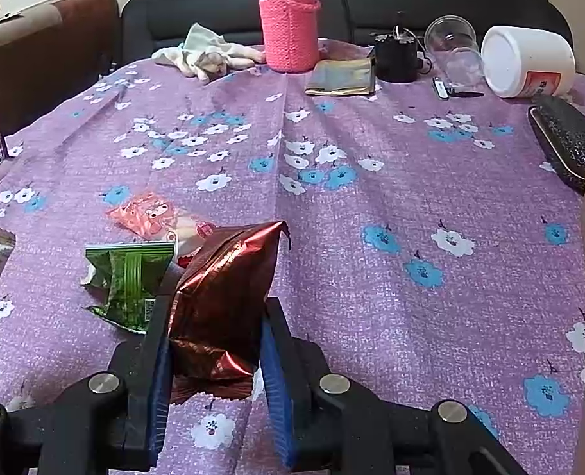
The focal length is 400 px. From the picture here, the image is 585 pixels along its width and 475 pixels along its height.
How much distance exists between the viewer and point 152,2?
4.627 ft

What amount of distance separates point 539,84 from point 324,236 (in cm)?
34.9

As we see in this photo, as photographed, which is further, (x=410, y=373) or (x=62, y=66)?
(x=62, y=66)

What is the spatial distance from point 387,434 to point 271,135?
32.4 centimetres

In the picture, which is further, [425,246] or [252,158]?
[252,158]

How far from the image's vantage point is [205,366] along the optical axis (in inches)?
4.19

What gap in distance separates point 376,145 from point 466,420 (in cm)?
29.0

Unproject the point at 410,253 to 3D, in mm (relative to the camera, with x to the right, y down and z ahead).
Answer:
(71, 10, 229)

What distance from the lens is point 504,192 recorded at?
10.71 inches

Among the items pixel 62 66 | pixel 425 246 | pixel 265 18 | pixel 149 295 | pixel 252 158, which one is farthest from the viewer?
pixel 62 66

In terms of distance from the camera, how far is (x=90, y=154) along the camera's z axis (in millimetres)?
371

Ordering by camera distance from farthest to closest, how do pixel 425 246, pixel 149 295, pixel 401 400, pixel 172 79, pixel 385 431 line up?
pixel 172 79 > pixel 425 246 > pixel 149 295 > pixel 401 400 > pixel 385 431

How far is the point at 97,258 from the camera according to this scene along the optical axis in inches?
7.98

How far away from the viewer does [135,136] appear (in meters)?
0.39

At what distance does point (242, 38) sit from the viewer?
4.517 feet

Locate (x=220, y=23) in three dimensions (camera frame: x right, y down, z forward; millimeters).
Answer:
(-255, -839, 1366)

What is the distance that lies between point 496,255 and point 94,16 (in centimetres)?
184.3

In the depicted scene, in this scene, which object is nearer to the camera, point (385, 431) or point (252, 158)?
point (385, 431)

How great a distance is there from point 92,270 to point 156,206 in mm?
63

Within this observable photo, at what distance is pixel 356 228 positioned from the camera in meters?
0.25

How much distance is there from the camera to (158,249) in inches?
8.55

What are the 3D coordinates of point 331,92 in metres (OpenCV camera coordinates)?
(0.051, -0.167, 0.440)

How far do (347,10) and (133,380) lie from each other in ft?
4.79
